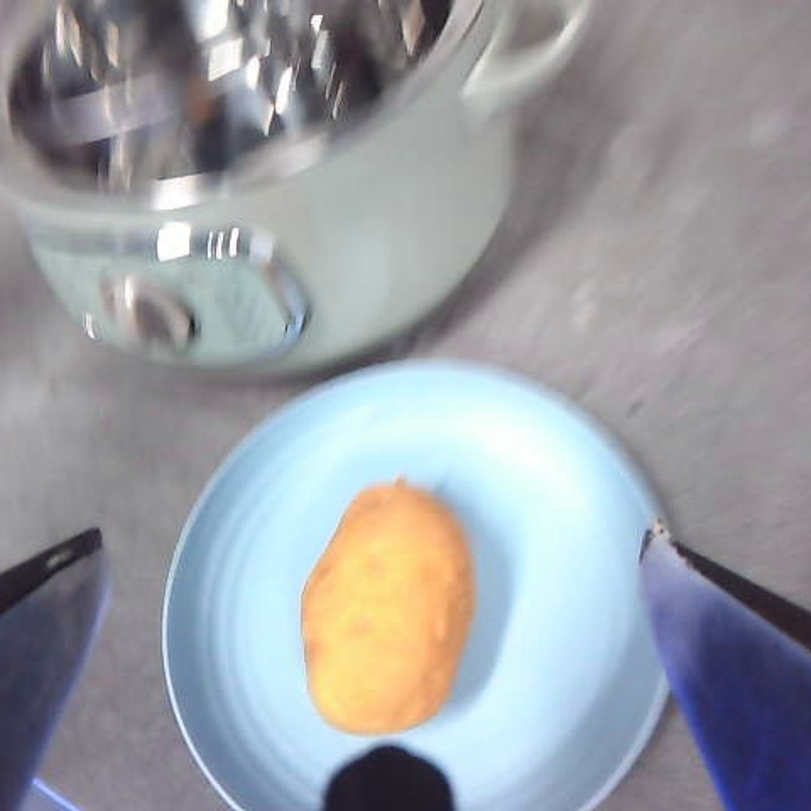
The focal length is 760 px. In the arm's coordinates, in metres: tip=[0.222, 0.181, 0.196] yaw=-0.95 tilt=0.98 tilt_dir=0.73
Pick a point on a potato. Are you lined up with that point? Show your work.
Potato: at (389, 627)
Going straight down, the gripper lands at: (451, 753)
Offset right in the image ≈ -0.017 m
Offset up in the image ≈ 0.032 m
Image right, in the arm's axes = (cos(yaw), sin(yaw)) = (cos(-0.95), sin(-0.95)) = (0.582, -0.813)
Image up, in the arm's axes = (-sin(yaw), cos(yaw)) = (0.813, 0.582)
Move = offset right · image right + offset up · image up = -0.017 · (0.582, -0.813) + 0.032 · (0.813, 0.582) = (0.016, 0.032) m
Target = tip + move = (0.222, 0.181) + (0.016, 0.032) = (0.238, 0.213) m
Distance to move = √(0.016² + 0.032²) = 0.036 m
Lined up (within 0.02 m)? 0.036 ≥ 0.02, so no
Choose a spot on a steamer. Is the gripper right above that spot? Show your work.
Steamer: at (332, 254)
Going straight down, the gripper lands at: (451, 753)
Offset right in the image ≈ -0.034 m
Offset up in the image ≈ 0.172 m
Image right, in the arm's axes = (cos(yaw), sin(yaw)) = (cos(-0.95), sin(-0.95)) = (0.582, -0.813)
Image up, in the arm's axes = (-sin(yaw), cos(yaw)) = (0.813, 0.582)
Move = offset right · image right + offset up · image up = -0.034 · (0.582, -0.813) + 0.172 · (0.813, 0.582) = (0.120, 0.128) m
Target = tip + move = (0.222, 0.181) + (0.120, 0.128) = (0.342, 0.309) m
Distance to move = √(0.120² + 0.128²) = 0.175 m
Lined up (within 0.02 m)? 0.175 ≥ 0.02, so no
